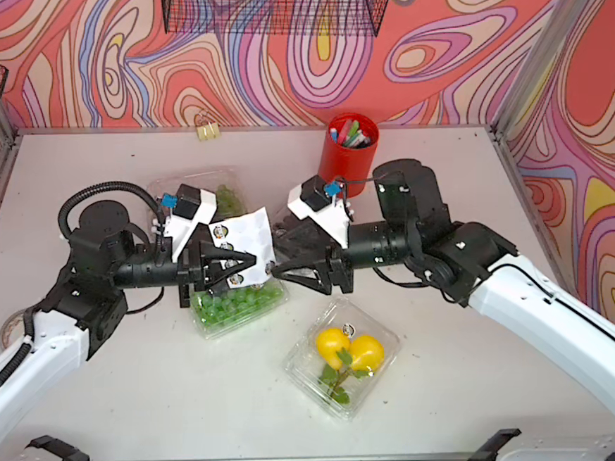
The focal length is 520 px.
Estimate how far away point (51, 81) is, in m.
1.155
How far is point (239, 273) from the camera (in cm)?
68.3
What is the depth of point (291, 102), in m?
1.224
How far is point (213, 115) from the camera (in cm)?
124.6
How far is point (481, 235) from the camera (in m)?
0.573
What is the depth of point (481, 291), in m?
0.518
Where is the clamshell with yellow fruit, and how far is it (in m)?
(344, 357), 0.826 m
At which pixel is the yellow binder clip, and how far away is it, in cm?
(208, 131), 120.3 cm
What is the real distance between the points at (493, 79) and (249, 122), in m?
0.564
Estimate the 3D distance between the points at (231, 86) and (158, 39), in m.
0.202
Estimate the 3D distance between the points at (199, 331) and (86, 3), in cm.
66.4
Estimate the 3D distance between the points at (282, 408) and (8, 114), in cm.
88.7
